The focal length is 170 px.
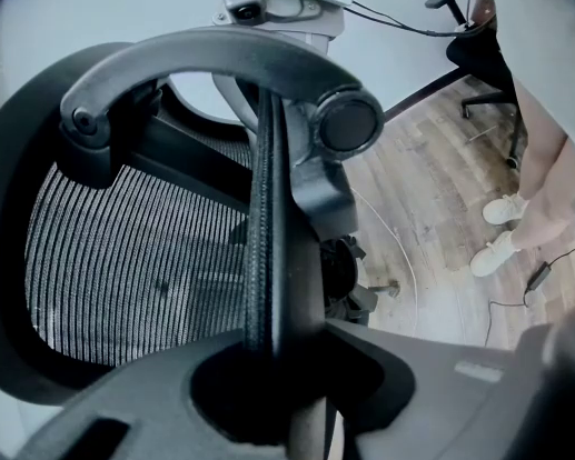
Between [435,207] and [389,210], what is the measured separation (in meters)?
0.267

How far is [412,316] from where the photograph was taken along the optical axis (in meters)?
0.698

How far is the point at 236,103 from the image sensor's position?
0.144 metres

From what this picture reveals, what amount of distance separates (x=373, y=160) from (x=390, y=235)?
0.561 metres

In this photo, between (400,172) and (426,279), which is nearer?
(426,279)

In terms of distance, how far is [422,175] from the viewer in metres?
0.811

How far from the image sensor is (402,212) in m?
0.874

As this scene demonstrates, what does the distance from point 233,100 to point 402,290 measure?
104.0 cm

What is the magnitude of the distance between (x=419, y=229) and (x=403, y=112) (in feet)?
2.865

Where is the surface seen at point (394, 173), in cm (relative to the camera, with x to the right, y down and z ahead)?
(68.2, -37.0, 95.1)

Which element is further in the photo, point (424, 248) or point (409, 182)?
point (409, 182)

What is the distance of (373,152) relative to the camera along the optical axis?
1098mm

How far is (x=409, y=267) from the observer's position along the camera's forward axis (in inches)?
30.65

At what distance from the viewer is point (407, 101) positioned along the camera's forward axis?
2.875ft

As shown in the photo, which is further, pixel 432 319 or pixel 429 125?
pixel 429 125

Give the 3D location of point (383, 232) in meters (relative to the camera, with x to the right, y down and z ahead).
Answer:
(0.584, 0.012, 0.944)

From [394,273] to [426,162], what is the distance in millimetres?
693

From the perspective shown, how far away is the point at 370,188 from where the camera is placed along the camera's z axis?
1.067 m

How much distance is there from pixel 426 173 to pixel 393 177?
0.209 metres

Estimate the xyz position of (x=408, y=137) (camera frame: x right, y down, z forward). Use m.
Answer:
(0.797, -0.630, 0.900)

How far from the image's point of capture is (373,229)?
1.001 meters
